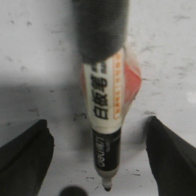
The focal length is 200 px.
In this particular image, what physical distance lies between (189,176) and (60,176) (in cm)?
11.5

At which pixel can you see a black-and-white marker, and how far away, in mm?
(104,123), 87 mm

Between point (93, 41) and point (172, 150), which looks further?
point (172, 150)

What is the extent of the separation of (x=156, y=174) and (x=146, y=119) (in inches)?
1.22

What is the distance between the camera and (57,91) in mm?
112

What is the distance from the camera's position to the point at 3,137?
0.138 m

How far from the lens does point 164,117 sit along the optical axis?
0.397 feet

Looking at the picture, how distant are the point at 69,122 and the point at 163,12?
81mm

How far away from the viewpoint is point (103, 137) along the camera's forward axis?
9.3 centimetres

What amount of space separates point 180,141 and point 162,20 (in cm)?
5.4

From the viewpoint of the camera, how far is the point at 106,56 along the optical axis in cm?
6.7

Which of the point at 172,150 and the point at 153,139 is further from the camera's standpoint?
the point at 153,139

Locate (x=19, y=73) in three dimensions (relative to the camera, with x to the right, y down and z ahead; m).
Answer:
(-0.041, -0.013, 0.106)

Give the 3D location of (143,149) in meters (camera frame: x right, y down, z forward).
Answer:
(0.032, 0.036, 0.141)

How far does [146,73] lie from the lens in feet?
0.335

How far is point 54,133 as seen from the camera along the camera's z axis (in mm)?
134

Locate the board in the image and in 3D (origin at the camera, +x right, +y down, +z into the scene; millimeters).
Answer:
[182, 49], at (40, -23, 94)

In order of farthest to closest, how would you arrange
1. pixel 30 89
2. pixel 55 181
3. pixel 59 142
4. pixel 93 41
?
pixel 55 181
pixel 59 142
pixel 30 89
pixel 93 41

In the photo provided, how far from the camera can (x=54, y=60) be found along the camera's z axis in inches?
3.94
